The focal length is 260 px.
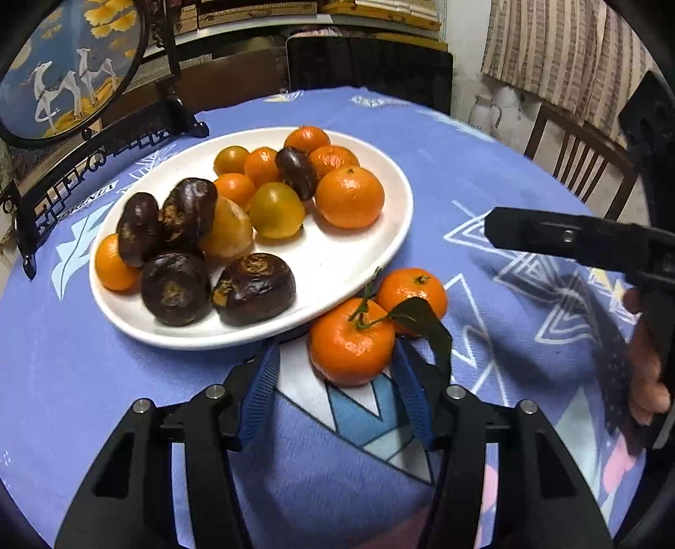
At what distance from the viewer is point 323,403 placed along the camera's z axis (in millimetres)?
115

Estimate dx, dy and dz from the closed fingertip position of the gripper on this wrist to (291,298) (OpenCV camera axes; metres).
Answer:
(-0.022, -0.024, 0.002)

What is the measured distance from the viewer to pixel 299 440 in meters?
0.10

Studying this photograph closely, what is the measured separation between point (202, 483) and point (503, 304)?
184mm

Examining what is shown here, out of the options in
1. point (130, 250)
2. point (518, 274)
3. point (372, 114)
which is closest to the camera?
point (130, 250)

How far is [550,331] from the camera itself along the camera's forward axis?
13.1 cm

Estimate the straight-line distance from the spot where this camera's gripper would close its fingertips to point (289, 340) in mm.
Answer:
25

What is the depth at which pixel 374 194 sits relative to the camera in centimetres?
16.3

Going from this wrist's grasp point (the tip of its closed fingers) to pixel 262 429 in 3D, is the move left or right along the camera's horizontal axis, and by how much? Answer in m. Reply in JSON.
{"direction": "left", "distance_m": 0.034}

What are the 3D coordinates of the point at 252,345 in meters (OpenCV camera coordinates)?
(-0.044, 0.037, 0.134)

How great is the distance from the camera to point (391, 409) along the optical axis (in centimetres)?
11.2

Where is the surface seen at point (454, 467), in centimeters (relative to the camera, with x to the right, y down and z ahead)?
(2.9, 4.5, 4.5)

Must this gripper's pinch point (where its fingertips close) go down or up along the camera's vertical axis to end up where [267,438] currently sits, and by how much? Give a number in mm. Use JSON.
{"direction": "down", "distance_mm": 41}

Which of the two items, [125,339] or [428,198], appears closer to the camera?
[125,339]

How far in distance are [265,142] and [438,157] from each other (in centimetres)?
20.8

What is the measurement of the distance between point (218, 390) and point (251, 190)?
0.15m

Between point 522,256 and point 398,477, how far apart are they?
0.19 metres

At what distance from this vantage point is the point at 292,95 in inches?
20.38

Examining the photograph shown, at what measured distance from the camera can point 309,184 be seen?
0.550ft

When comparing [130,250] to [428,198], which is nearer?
[130,250]

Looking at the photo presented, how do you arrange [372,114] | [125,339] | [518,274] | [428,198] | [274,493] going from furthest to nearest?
[372,114] → [428,198] → [518,274] → [125,339] → [274,493]

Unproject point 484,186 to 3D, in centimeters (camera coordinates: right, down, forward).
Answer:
(16.8, -10.3, 24.3)

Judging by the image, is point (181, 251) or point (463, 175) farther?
point (463, 175)

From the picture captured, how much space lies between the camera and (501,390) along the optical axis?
4.43 inches

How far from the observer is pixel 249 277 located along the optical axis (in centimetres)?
12.3

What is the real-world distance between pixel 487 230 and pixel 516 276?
0.10 metres

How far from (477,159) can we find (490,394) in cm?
29.9
